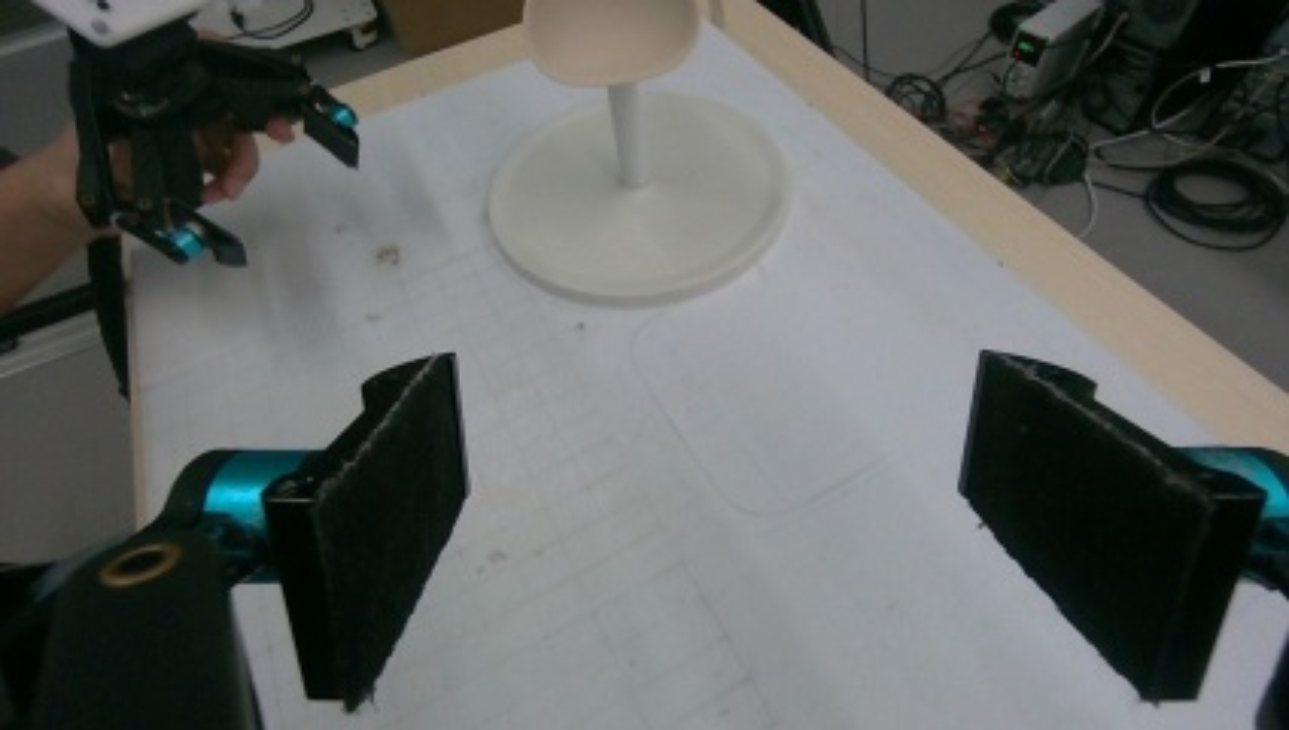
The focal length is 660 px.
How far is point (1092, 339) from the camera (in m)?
0.360
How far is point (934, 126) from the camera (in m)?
1.454
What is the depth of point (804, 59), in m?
0.583
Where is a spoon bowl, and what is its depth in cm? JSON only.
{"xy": [609, 38], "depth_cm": 35.6}
